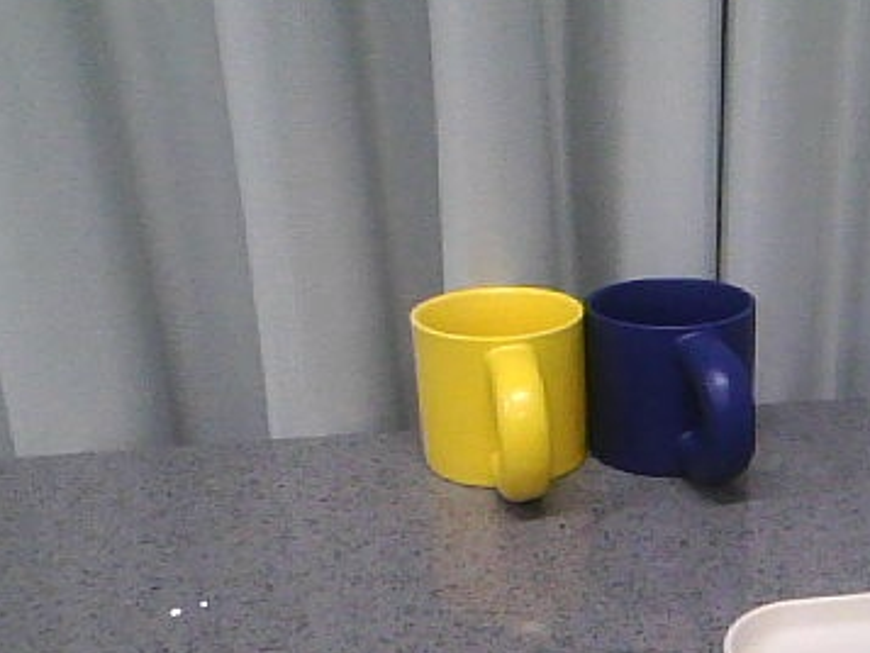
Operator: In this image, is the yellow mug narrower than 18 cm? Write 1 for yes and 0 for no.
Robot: 1
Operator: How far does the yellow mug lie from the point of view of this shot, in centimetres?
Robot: 56.7 cm.
